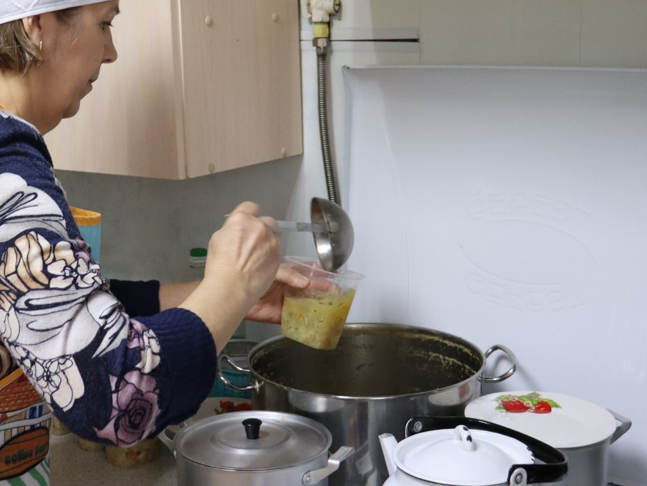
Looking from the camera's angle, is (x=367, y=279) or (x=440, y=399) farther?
(x=367, y=279)

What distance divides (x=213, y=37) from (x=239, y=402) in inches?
22.5

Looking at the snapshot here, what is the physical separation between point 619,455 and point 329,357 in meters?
0.43

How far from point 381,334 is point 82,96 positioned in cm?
60

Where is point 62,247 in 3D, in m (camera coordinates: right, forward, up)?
(-0.24, 0.91, 0.00)

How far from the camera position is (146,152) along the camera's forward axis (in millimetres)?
1469

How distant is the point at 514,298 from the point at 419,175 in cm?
23

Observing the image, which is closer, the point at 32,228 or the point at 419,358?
the point at 32,228

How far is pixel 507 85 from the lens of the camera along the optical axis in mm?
1450

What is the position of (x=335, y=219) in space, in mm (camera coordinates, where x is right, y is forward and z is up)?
(16, 1417, 34)

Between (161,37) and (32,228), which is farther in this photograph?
(161,37)

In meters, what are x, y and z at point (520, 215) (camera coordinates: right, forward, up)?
(0.28, 1.48, 0.04)

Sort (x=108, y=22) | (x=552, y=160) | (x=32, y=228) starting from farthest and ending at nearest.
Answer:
(x=552, y=160), (x=108, y=22), (x=32, y=228)

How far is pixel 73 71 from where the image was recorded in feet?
3.85

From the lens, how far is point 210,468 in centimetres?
115

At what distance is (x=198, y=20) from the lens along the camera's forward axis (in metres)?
1.43

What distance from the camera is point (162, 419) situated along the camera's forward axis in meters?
0.97

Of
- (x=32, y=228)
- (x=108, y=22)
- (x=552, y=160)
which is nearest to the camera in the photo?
(x=32, y=228)

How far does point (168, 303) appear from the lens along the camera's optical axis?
1.47m

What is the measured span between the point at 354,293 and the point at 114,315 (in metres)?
0.46

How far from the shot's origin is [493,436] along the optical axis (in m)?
1.12

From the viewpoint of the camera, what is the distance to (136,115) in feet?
4.78

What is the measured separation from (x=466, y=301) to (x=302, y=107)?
438 mm
